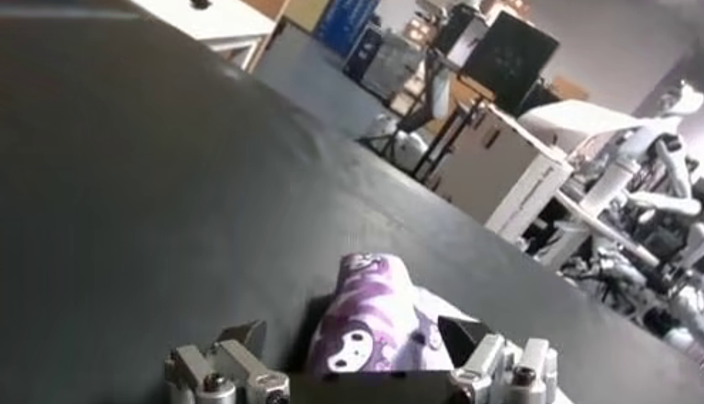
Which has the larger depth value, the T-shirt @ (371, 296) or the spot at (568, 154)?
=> spot at (568, 154)
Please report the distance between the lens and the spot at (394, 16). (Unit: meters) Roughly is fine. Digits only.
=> 6.6
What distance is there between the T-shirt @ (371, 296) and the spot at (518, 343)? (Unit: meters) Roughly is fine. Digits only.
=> 0.2
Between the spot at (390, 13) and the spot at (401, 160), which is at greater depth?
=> spot at (390, 13)
